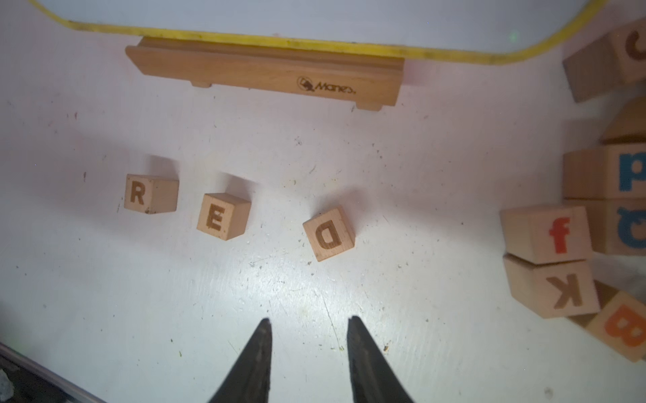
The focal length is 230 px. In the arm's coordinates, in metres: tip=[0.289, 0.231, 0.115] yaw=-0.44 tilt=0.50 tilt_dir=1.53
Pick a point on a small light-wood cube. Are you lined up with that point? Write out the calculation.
Small light-wood cube: pixel (328, 230)
Spot straight below the gripper: (339, 262)
Offset right in the image ≈ -0.006 m
Offset up in the image ≈ 0.030 m
Image right, in the arm's axes = (cos(yaw), sin(yaw)) = (cos(-0.44), sin(-0.44)) = (0.905, -0.426)
Image up, in the arm's axes = (-sin(yaw), cos(yaw)) = (0.426, 0.905)
Move = offset right * image right + offset up * image up = -0.006 * (0.905, -0.426) + 0.030 * (0.426, 0.905) = (0.007, 0.030) m
New position = tip + move = (0.289, 0.231) + (0.007, 0.030) = (0.296, 0.261) m
Length of the move = sqrt(0.007^2 + 0.030^2) = 0.031 m
Lined up (within 0.02 m)? 0.031 >= 0.02, so no
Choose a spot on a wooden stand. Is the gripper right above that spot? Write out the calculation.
Wooden stand: pixel (339, 76)
Spot straight below the gripper: (339, 262)
Offset right in the image ≈ 0.006 m
Offset up in the image ≈ 0.120 m
Image right, in the arm's axes = (cos(yaw), sin(yaw)) = (cos(-0.44), sin(-0.44)) = (0.905, -0.426)
Image up, in the arm's axes = (-sin(yaw), cos(yaw)) = (0.426, 0.905)
Move = offset right * image right + offset up * image up = 0.006 * (0.905, -0.426) + 0.120 * (0.426, 0.905) = (0.057, 0.106) m
New position = tip + move = (0.289, 0.231) + (0.057, 0.106) = (0.346, 0.337) m
Length of the move = sqrt(0.057^2 + 0.106^2) = 0.120 m
Lined up (within 0.02 m)? 0.120 >= 0.02, so no
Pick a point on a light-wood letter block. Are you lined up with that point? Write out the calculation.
Light-wood letter block: pixel (151, 192)
Spot straight below the gripper: (339, 262)
Offset right in the image ≈ -0.167 m
Offset up in the image ≈ 0.056 m
Image right, in the arm's axes = (cos(yaw), sin(yaw)) = (cos(-0.44), sin(-0.44)) = (0.905, -0.426)
Image up, in the arm's axes = (-sin(yaw), cos(yaw)) = (0.426, 0.905)
Move = offset right * image right + offset up * image up = -0.167 * (0.905, -0.426) + 0.056 * (0.426, 0.905) = (-0.127, 0.122) m
New position = tip + move = (0.289, 0.231) + (-0.127, 0.122) = (0.162, 0.353) m
Length of the move = sqrt((-0.127)^2 + 0.122^2) = 0.176 m
Lined up (within 0.02 m)? 0.176 >= 0.02, so no
